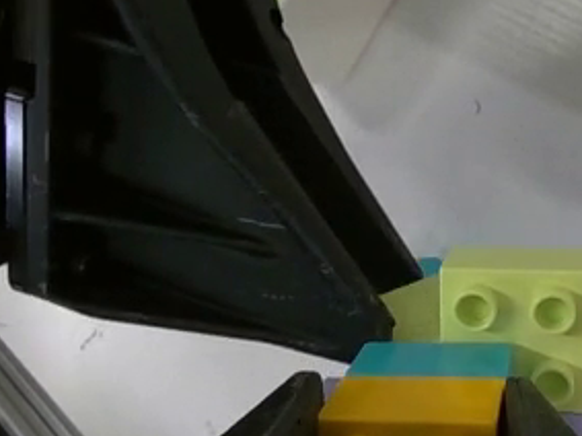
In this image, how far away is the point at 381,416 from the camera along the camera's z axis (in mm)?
133

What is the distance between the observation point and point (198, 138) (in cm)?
18.2

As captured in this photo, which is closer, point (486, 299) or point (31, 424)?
point (486, 299)

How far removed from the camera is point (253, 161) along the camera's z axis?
0.18 meters

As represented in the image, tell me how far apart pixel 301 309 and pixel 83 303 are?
0.161 ft

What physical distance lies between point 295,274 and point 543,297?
57 mm

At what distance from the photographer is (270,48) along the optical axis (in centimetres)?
20.5

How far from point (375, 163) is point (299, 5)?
3.02 inches

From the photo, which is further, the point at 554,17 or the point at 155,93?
the point at 554,17

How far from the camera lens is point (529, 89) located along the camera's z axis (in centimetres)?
29.6

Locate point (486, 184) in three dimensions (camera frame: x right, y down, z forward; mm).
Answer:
(76, -14, 311)

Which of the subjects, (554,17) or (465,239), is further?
(465,239)

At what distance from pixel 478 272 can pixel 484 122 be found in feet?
0.53

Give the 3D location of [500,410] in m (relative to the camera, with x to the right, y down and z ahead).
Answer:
(0.036, 0.033, 0.133)

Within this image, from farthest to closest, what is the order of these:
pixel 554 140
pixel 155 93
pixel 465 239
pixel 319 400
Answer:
pixel 465 239 → pixel 554 140 → pixel 155 93 → pixel 319 400

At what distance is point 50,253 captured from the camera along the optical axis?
18.9 centimetres

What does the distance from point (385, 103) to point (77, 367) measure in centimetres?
30.5

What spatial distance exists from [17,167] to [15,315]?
0.46m

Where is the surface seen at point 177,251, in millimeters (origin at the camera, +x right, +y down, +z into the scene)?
(-25, 8, 194)

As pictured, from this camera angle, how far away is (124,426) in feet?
1.68

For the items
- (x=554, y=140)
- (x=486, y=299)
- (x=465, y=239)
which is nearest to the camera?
(x=486, y=299)

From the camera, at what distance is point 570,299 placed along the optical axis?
15.4 centimetres

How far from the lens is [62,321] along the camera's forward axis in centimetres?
56.1
